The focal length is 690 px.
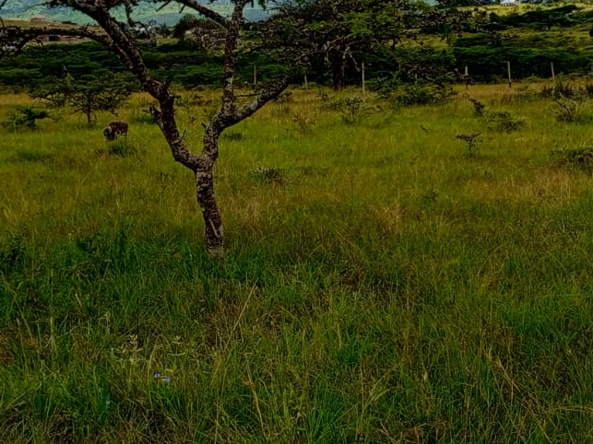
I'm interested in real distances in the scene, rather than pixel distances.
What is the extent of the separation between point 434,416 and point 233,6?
4753 millimetres

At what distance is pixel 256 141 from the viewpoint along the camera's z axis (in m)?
17.3

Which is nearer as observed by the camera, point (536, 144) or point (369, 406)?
point (369, 406)

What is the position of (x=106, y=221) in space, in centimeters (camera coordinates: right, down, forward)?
(-240, -2, 893)

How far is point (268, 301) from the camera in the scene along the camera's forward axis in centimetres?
571

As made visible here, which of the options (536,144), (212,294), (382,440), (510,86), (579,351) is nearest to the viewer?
(382,440)

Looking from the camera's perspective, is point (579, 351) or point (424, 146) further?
point (424, 146)

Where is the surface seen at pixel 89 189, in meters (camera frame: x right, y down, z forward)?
(-3.33, -0.55, 11.40)

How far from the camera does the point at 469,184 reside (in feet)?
35.3

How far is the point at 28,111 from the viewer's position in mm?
22469

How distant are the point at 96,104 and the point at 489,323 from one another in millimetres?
15142

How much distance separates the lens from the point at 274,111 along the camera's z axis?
82.0ft

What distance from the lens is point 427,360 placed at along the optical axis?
4450 millimetres

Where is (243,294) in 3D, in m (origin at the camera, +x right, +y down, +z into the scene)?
(-0.44, 0.61, 5.94)

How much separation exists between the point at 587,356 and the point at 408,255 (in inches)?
104

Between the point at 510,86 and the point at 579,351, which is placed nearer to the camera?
the point at 579,351

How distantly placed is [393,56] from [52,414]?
4337mm

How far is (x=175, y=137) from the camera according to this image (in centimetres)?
684

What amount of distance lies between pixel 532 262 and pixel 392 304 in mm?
1745

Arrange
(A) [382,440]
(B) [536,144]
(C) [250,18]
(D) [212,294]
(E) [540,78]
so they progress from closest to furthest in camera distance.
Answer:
(A) [382,440] < (D) [212,294] < (C) [250,18] < (B) [536,144] < (E) [540,78]

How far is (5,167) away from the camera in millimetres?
14249

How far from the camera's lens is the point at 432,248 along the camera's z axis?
7083mm

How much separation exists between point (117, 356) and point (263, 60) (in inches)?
161
